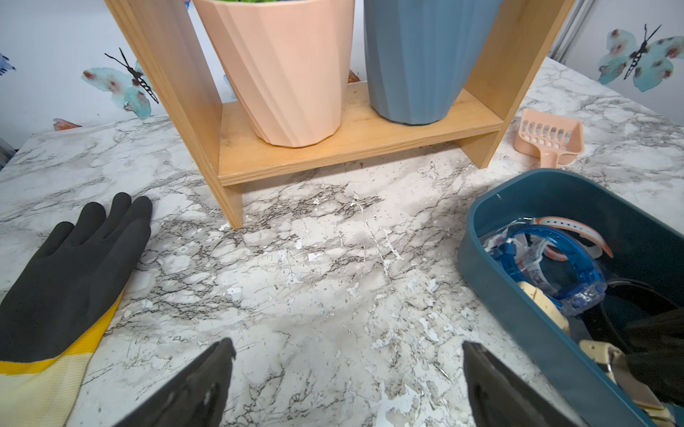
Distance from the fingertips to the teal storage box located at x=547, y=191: 276 millimetres.
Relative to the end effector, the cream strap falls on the right.
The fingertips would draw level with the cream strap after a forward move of 143 millimetres.
